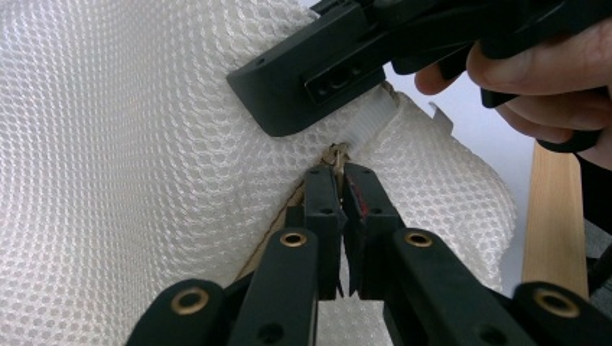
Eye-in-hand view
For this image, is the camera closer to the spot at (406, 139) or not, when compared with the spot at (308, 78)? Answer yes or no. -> No.
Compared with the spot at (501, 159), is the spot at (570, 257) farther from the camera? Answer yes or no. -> No.
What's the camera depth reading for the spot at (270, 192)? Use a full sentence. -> In this image, the depth of the spot at (270, 192) is roughly 4.9 inches.
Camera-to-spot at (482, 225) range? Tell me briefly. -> The spot at (482, 225) is at a depth of 5.0 inches.
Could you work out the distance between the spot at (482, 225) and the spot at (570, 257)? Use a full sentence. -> The direct distance between the spot at (482, 225) and the spot at (570, 257) works out to 6.2 inches.
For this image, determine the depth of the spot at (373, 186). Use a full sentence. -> The spot at (373, 186) has a depth from the camera of 3.5 inches.
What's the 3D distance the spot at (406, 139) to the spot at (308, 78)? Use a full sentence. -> Measured in 3D, the distance from the spot at (406, 139) to the spot at (308, 78) is 2.3 inches.
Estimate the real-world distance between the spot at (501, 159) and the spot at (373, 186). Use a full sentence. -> The actual distance between the spot at (501, 159) and the spot at (373, 186) is close to 8.9 inches.
